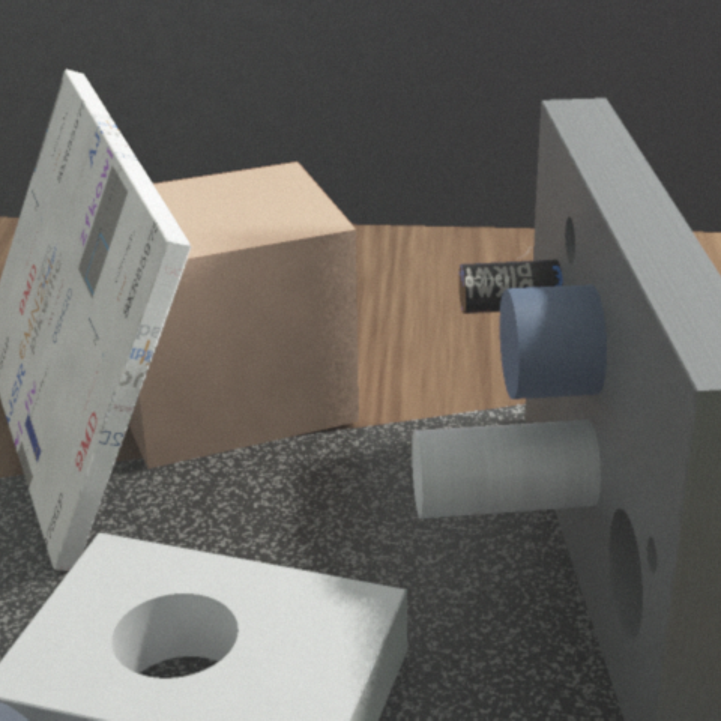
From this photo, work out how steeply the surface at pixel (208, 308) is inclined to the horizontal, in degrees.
90
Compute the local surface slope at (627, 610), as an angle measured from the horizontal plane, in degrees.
14
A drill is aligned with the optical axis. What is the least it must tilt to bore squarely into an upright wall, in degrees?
31
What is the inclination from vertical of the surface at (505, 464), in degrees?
41
